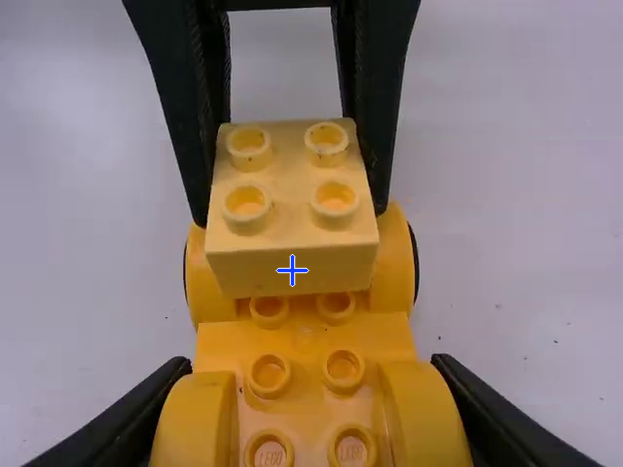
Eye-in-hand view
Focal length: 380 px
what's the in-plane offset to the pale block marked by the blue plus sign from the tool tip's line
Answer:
0.5 cm to the left and 3.4 cm up
